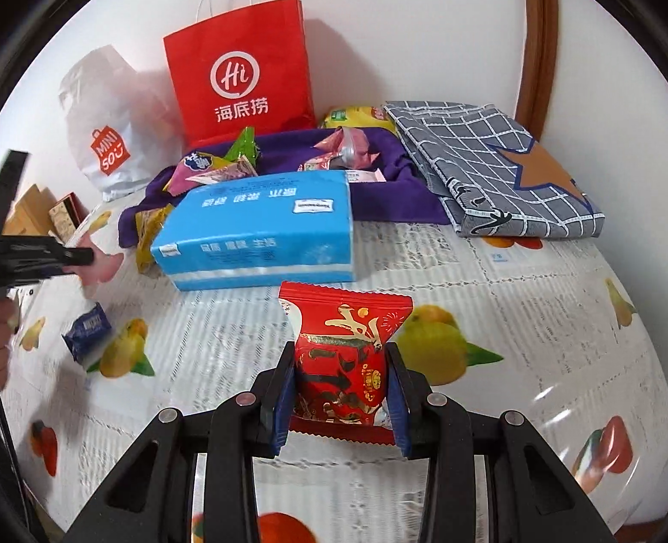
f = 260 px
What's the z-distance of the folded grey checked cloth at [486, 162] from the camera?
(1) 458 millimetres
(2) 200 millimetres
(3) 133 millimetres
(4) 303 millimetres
(4)
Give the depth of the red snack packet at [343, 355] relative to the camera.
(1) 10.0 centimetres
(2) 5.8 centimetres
(1)
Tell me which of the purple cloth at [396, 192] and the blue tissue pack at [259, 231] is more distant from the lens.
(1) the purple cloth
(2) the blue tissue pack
(1)
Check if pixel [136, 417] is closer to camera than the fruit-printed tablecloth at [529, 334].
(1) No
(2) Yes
(2)
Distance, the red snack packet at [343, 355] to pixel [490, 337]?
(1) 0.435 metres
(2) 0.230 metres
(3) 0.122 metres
(3)
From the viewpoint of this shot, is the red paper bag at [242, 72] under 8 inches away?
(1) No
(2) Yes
(1)
